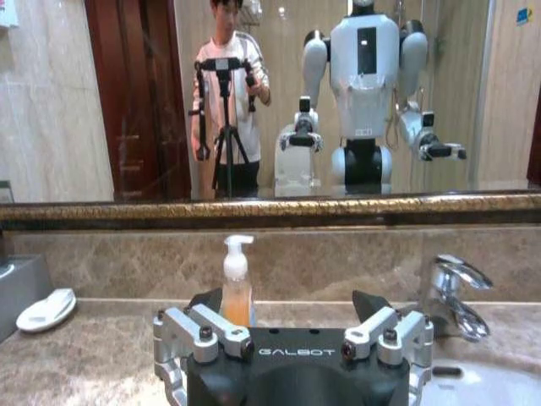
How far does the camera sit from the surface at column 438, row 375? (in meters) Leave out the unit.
0.479
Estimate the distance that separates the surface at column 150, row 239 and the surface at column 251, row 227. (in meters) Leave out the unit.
0.220
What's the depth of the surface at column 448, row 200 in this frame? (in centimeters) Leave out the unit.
51.1
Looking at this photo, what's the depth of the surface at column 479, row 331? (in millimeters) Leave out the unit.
383
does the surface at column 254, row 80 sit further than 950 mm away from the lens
Yes.
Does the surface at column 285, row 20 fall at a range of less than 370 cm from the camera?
Yes.
